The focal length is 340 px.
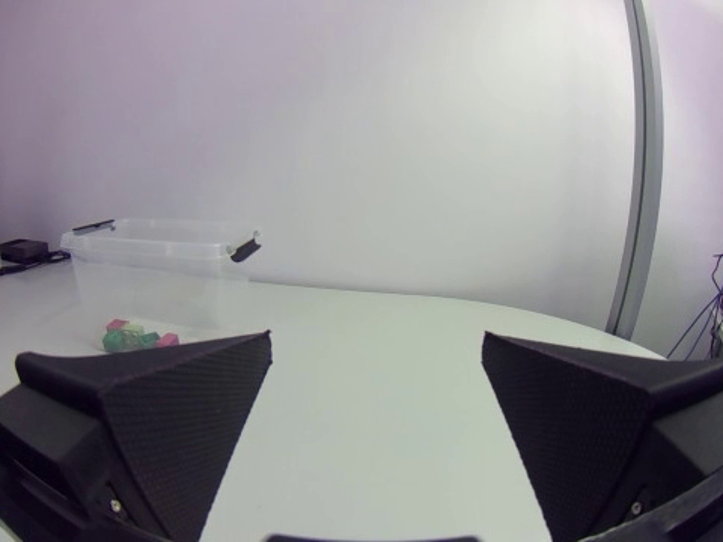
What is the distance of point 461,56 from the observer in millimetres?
662

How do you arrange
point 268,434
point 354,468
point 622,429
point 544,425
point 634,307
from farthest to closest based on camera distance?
1. point 634,307
2. point 268,434
3. point 354,468
4. point 544,425
5. point 622,429

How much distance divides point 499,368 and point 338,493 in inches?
9.44

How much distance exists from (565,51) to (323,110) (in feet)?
2.132

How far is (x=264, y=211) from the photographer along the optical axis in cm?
78.5

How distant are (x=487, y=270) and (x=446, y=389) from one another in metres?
0.448

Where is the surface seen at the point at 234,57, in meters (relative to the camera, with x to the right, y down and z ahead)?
(-0.322, -0.516, 0.682)

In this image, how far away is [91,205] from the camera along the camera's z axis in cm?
80.3

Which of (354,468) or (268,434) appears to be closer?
(354,468)

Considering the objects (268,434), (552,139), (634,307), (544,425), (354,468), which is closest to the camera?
(544,425)

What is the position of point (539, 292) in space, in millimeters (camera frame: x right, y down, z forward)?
(461, 61, 804)

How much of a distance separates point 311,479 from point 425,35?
2.799 ft

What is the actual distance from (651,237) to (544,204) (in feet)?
0.957

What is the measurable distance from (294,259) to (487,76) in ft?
2.102

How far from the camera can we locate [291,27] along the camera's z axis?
65.8 cm

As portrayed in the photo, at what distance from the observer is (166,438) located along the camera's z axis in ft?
0.174

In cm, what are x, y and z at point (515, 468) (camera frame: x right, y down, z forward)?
(14.8, 19.9, 27.3)

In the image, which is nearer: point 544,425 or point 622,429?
point 622,429

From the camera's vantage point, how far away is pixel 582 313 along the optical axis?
2.658 feet

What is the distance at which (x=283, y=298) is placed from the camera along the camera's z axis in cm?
71.5

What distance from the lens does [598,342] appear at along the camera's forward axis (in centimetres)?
54.2

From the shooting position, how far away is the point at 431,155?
732 millimetres

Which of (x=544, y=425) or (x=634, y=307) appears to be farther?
(x=634, y=307)
